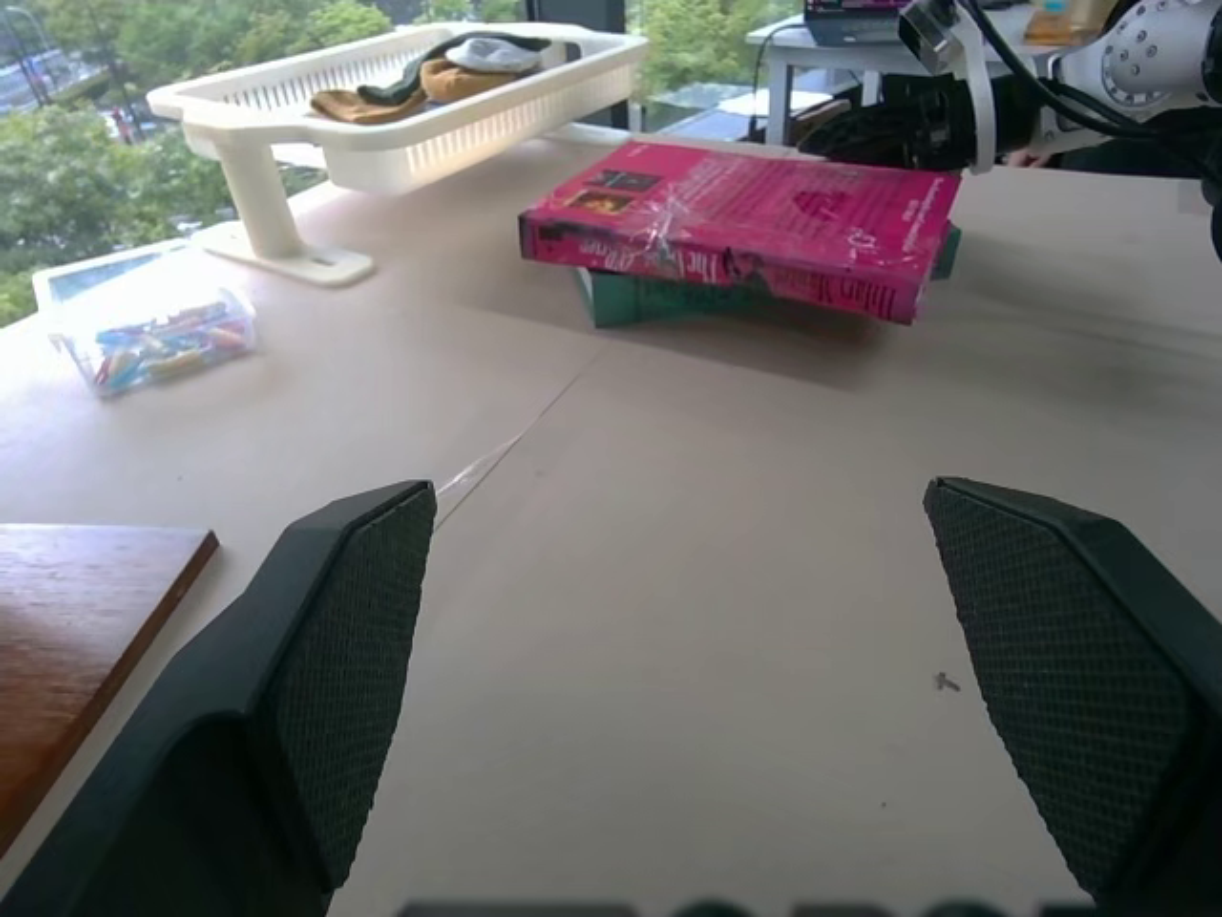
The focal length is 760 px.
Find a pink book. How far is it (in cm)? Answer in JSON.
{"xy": [808, 230], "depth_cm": 41.0}
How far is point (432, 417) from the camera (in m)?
0.367
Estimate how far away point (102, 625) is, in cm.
26.2
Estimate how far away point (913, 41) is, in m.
0.470
